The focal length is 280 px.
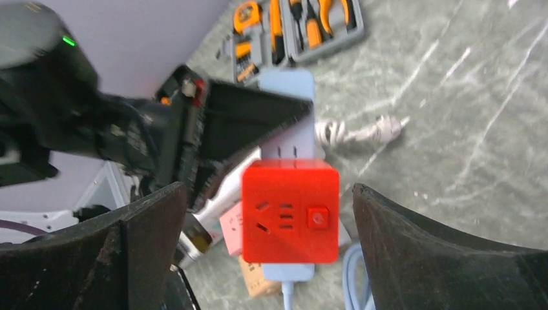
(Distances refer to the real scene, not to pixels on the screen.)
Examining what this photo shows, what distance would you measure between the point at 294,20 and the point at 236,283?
452 millimetres

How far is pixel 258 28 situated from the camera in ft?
1.782

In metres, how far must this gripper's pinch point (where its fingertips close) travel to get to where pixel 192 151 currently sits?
0.083

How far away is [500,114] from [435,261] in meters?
0.328

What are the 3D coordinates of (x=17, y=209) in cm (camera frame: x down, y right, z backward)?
(13.9, -65.0, -69.0)

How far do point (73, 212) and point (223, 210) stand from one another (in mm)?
255

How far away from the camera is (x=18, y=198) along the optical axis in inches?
26.70

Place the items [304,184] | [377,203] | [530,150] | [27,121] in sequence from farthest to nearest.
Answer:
[530,150] → [27,121] → [304,184] → [377,203]

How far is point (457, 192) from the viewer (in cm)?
31.3

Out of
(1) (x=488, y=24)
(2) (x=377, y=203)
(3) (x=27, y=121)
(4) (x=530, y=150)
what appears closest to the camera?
(2) (x=377, y=203)

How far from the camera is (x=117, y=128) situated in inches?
8.28

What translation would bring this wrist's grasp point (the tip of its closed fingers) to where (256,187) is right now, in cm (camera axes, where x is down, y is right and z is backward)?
(0.2, -0.8, -1.9)

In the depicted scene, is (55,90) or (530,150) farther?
(530,150)

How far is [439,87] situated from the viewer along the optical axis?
0.354 metres

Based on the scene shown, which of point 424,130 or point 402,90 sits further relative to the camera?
point 402,90

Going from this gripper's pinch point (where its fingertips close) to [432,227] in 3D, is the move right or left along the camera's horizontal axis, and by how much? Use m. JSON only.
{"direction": "right", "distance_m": 0.053}

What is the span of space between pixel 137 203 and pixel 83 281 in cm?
4.1

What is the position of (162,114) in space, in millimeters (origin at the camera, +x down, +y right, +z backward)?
(-30, -89, -213)

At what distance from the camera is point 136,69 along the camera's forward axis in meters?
0.649

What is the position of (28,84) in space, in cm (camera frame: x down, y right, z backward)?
(-4.0, -14.6, -16.1)

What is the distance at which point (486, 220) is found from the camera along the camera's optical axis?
29.2 cm

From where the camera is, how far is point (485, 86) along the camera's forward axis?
1.072 feet

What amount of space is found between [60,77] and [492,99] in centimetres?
40.8

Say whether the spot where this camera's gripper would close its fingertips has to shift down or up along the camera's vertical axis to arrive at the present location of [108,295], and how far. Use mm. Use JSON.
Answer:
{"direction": "down", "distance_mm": 23}

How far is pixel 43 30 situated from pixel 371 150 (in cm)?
34.7

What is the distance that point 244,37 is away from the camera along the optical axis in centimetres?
55.9

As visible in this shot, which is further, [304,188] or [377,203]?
[304,188]
